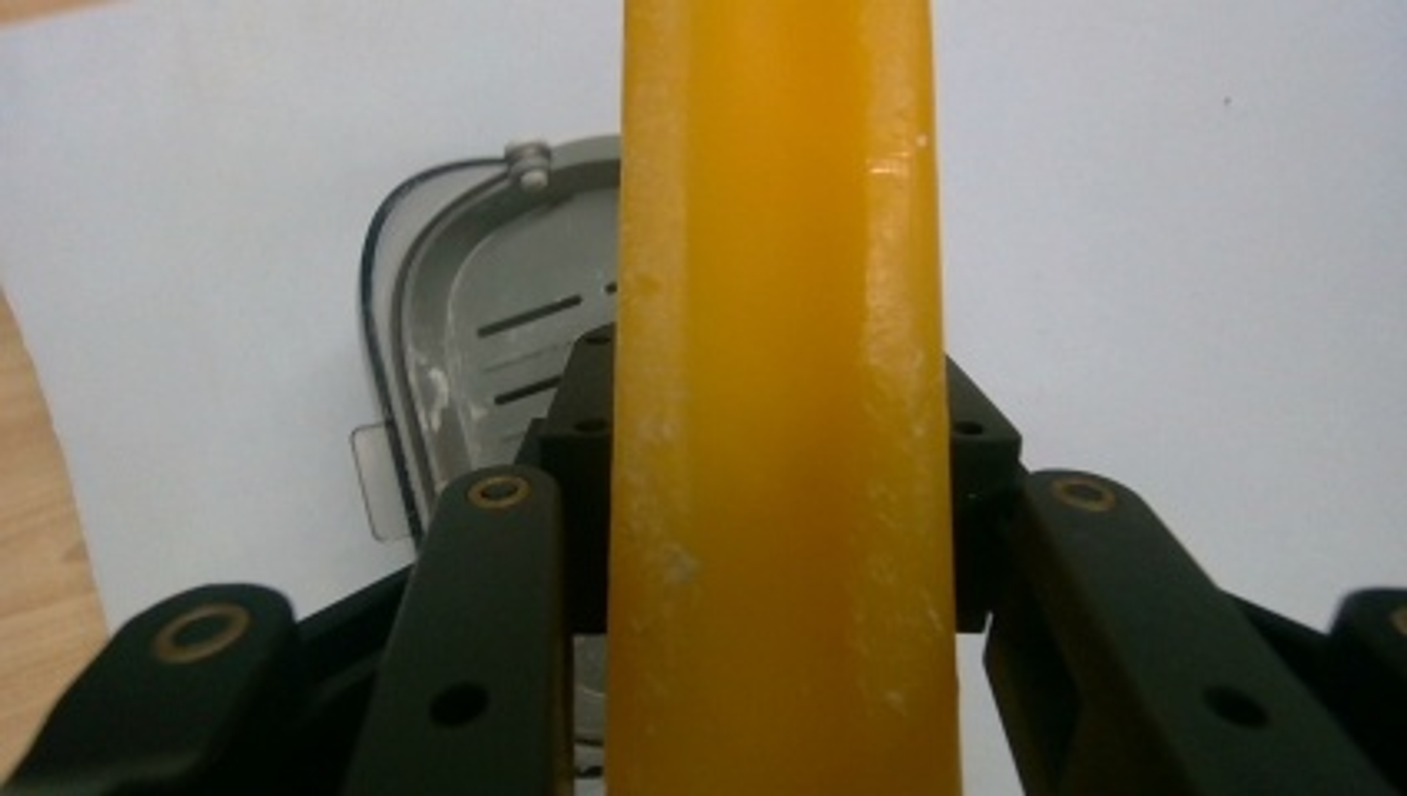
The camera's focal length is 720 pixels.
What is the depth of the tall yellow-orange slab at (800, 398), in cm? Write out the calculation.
Actual size ≈ 3.4 cm
Opposite edges: (618, 398), (944, 398)
Apparent size = 944 - 618 = 326 px
Depth = focal length × actual size / apparent size = 720 × 3.4 / 326 = 7.5 cm
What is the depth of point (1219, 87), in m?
0.238
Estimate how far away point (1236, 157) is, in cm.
23.4
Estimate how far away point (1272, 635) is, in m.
0.068
